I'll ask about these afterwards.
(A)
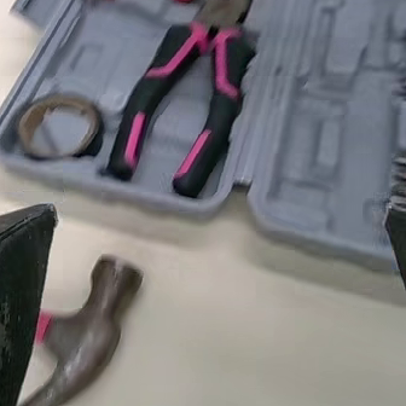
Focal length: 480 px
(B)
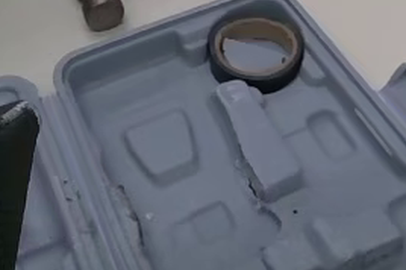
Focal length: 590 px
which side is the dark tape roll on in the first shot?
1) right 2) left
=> 2
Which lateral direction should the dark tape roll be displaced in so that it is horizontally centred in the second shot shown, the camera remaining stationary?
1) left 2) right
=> 1
